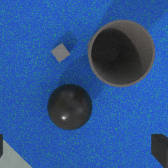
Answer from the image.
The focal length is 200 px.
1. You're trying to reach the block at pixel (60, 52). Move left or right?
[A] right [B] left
B
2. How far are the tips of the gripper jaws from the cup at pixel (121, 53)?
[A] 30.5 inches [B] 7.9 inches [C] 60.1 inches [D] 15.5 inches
B
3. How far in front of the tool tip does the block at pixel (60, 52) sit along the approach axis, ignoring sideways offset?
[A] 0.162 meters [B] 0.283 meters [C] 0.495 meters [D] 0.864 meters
A
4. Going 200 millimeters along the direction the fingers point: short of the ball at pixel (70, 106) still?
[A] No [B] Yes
A
